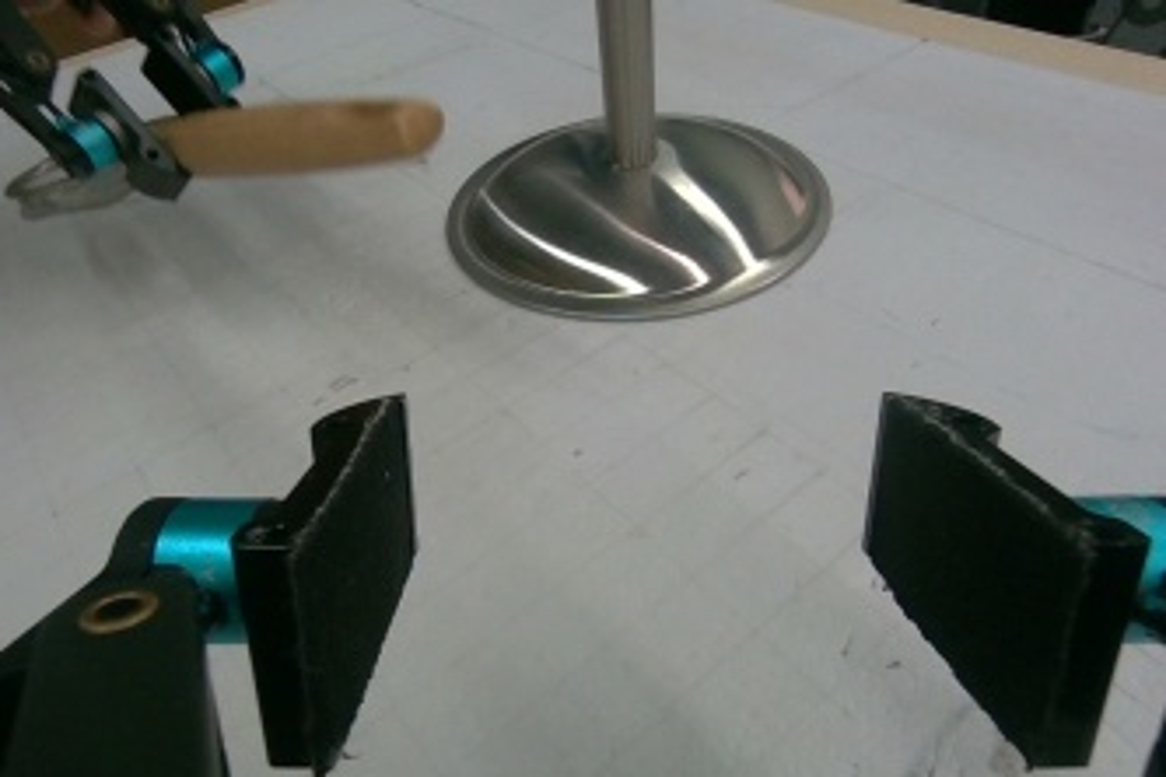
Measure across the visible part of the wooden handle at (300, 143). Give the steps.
Physical span ~ 1.9 cm
Edge pixels: (297, 103), (303, 169)
Span in pixels = sqrt((303 - 297)**2 + (169 - 103)**2) = 66 px
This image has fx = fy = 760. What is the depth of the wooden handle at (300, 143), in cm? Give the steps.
Distance from the camera = focal length * physical span / span in pixels = 760 * 1.9 / 66 = 21.9 cm
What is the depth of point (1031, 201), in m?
0.28
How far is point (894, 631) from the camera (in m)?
0.17
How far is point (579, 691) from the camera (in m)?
0.17
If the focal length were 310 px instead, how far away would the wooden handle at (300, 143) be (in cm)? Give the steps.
Distance from the camera = focal length * physical span / span in pixels = 310 * 1.9 / 66 = 8.9 cm
